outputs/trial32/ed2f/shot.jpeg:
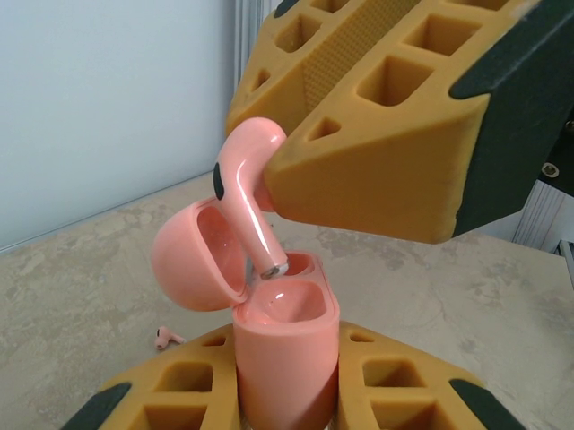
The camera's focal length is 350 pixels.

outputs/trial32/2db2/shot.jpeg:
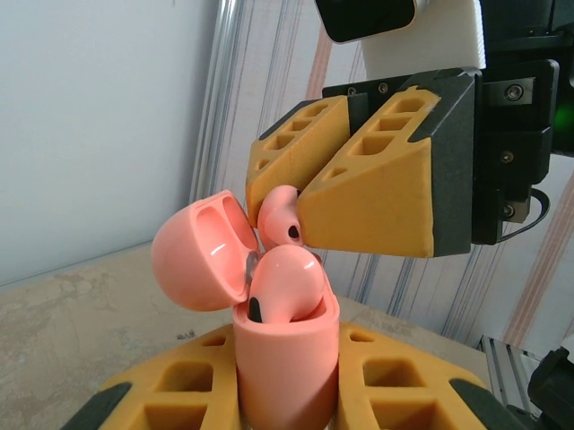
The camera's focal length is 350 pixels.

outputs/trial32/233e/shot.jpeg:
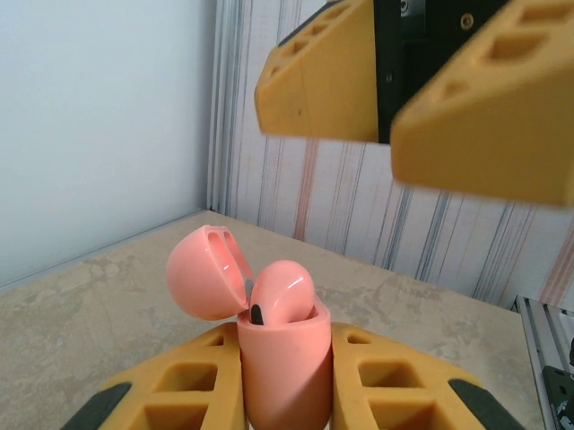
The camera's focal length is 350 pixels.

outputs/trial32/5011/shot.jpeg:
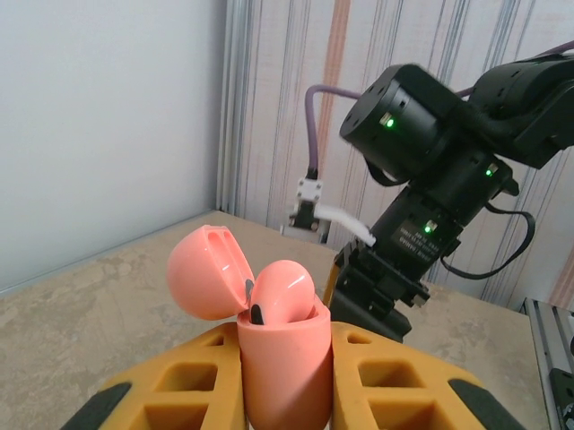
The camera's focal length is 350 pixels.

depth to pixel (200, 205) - 0.996 metres.
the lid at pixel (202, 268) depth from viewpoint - 0.084 metres.
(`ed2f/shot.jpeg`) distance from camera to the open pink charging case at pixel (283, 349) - 0.060 metres.
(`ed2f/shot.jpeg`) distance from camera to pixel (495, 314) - 0.443 metres.
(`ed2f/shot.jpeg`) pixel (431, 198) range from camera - 0.065 metres.
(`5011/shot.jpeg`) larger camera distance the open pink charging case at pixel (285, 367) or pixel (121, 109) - Pixel (121, 109).
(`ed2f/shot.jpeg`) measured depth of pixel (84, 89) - 0.609 metres.
